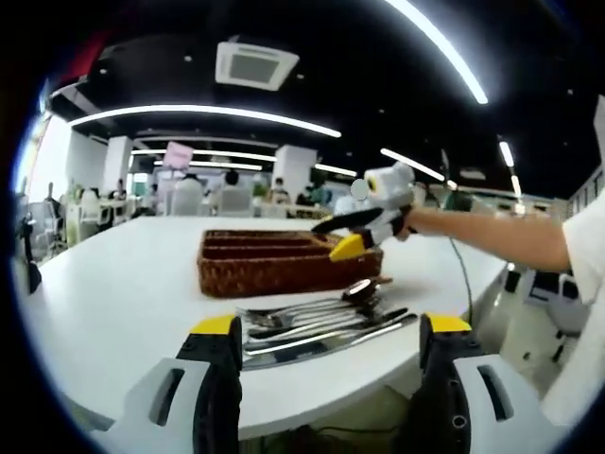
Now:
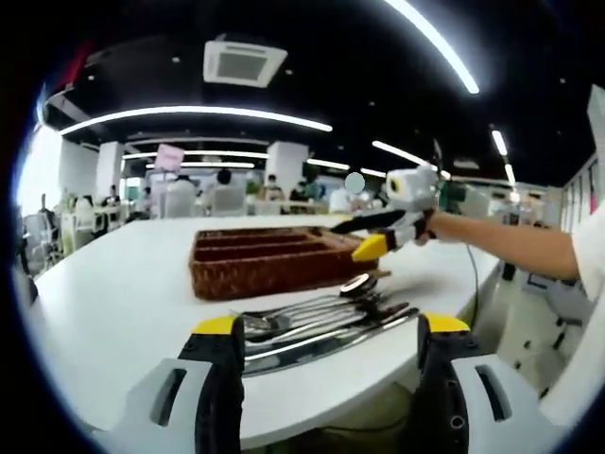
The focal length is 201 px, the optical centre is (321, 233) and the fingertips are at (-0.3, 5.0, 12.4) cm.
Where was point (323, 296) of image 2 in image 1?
[326, 298]
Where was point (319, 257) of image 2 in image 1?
[324, 261]
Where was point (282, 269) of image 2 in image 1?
[288, 270]
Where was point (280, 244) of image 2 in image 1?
[286, 247]
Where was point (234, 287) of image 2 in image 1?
[241, 285]
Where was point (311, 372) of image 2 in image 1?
[310, 368]
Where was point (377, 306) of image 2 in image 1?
[377, 311]
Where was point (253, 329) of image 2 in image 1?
[258, 326]
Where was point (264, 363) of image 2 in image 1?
[264, 359]
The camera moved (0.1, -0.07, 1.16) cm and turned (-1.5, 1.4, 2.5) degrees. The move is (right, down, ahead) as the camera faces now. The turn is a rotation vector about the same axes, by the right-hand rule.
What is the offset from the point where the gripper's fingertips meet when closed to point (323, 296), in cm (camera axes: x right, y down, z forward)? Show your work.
Same point in image 1: (326, 298)
Lens distortion: small
Without the rotation = (326, 298) rotated by (1.5, -1.4, -2.5) degrees = (324, 292)
Shift in y = 292 − 296 = -4 px, too small to triangulate
Depth by eye ≈ 27.0 cm
Right of the camera ≈ 0.2 cm
Down from the camera ≈ 8.8 cm
From the fingertips = (right, down, depth) − fingertips = (0.2, 8.8, 27.0) − (-0.3, 5.0, 12.4) = (0.5, 3.8, 14.6) cm
Between the fingers? no
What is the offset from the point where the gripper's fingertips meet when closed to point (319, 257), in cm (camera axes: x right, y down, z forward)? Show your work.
Same point in image 1: (324, 261)
Lens distortion: small
Without the rotation = (324, 261) rotated by (1.5, -1.4, -2.5) degrees = (320, 256)
Shift in x = 320 − 319 = 1 px, too small to triangulate
Depth by eye ≈ 30.9 cm
Right of the camera = (x − centre x) × depth / focal length = (319 − 321) × 30.9 / 201 = -0.3 cm
Down from the camera = (y − centre y) × depth / focal length = (257 − 233) × 30.9 / 201 = 3.7 cm
From the fingertips = (right, down, depth) − fingertips = (-0.3, 3.7, 30.9) − (-0.3, 5.0, 12.4) = (0.0, -1.3, 18.5) cm
Between the fingers? no
